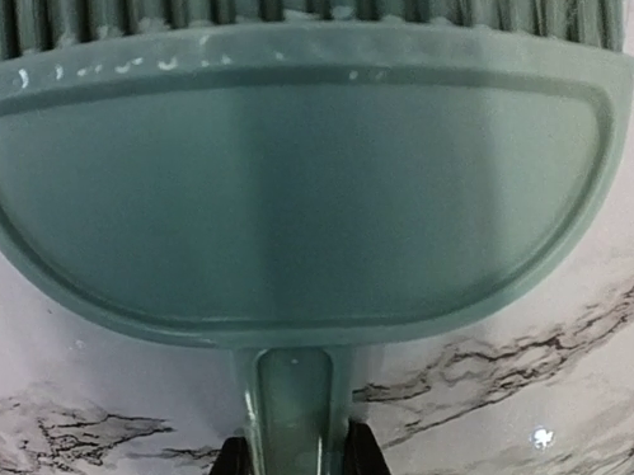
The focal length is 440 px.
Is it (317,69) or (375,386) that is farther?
(375,386)

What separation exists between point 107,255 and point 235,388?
0.039 metres

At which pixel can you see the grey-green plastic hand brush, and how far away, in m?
(296, 187), 0.068 m

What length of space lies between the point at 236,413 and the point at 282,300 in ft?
0.115

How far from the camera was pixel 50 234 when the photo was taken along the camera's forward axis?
2.71 inches

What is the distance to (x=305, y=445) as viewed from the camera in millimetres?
91

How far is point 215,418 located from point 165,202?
53 mm

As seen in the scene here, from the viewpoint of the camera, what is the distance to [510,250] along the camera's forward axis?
2.92 inches

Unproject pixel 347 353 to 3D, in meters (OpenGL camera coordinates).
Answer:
(0.006, -0.023, -0.085)

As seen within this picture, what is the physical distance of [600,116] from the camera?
0.219ft

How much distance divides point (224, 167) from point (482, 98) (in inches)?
1.65

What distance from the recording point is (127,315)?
0.075m

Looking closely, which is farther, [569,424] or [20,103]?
[569,424]

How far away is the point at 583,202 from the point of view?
0.073m

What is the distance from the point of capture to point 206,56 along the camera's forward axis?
5.9 cm

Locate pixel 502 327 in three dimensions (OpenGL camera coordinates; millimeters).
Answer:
(40, -19, -87)

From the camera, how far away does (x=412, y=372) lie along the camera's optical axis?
90mm
